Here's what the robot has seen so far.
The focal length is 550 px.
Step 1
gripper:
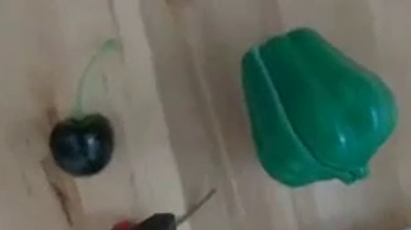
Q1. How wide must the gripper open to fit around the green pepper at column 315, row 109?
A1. ~4.9 cm

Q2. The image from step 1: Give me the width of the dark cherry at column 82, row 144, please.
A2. ~2.4 cm

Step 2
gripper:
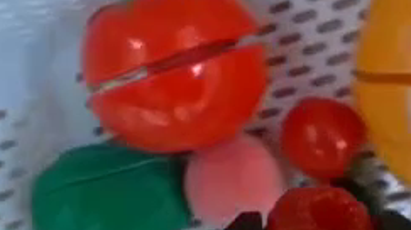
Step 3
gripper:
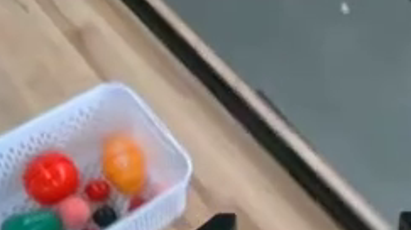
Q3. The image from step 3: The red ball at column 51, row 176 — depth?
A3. ~55.4 cm

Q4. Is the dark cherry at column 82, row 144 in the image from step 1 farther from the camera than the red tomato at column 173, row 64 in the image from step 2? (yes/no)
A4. yes

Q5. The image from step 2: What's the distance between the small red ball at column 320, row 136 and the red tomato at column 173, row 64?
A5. ~5.0 cm

